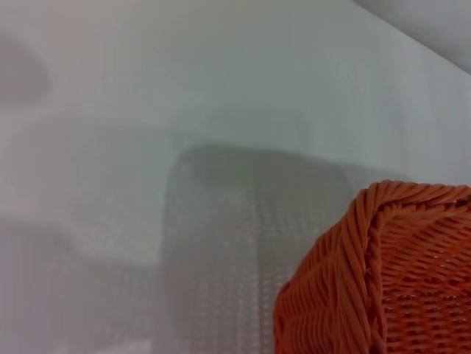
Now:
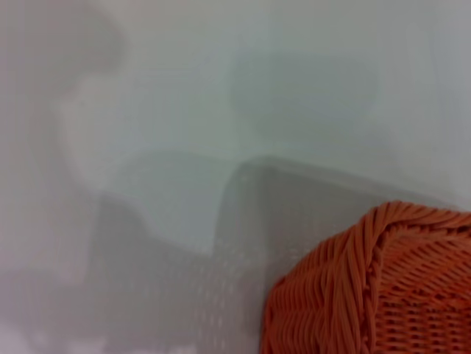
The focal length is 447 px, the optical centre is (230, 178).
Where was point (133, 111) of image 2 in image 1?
[142, 124]
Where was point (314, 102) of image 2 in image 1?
[290, 127]
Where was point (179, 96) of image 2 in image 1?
[180, 115]
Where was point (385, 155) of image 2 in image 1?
[347, 177]
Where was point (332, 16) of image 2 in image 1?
[304, 57]
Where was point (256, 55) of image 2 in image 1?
[243, 85]
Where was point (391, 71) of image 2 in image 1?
[351, 106]
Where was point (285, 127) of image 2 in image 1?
[267, 147]
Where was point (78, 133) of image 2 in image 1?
[96, 140]
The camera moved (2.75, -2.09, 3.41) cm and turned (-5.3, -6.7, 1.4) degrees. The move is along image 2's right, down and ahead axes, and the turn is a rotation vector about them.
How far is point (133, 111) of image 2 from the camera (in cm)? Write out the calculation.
Same point in image 1: (142, 124)
Lens distortion: small
With the camera's turn undone = (142, 124) rotated by (5.3, 6.7, -1.4) degrees = (193, 84)
Parallax in x = 193 − 133 = 60 px
Pixels from centre = 193 − 230 = -37 px
Depth = (focal length × move right − pixels from centre × move ahead) / parallax = (447 × 2.75 − (-37) × 3.41) / 60 = (1229.25 − (-126.17)) / 60 = 1355.42 / 60 = 22.6 cm
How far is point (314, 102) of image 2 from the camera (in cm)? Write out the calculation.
Same point in image 1: (290, 127)
Lens distortion: small
With the camera's turn undone = (290, 127) rotated by (5.3, 6.7, -1.4) degrees = (344, 81)
Parallax in x = 344 − 314 = 30 px
Pixels from centre = 344 − 230 = 114 px
Depth = (focal length × move right − pixels from centre × move ahead) / parallax = (447 × 2.75 − 114 × 3.41) / 30 = (1229.25 − 388.74) / 30 = 840.51 / 30 = 28.0 cm
